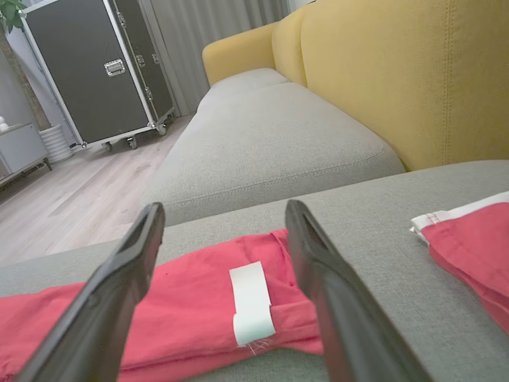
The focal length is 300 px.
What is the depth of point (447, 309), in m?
0.20
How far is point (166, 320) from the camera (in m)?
0.23
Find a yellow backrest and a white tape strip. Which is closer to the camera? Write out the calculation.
Yellow backrest: pixel (456, 40), depth ≈ 42.3 cm
White tape strip: pixel (254, 326), depth ≈ 19.2 cm
Compare the depths: 19.2 < 42.3
Closer to the camera: white tape strip
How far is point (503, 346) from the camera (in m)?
0.17
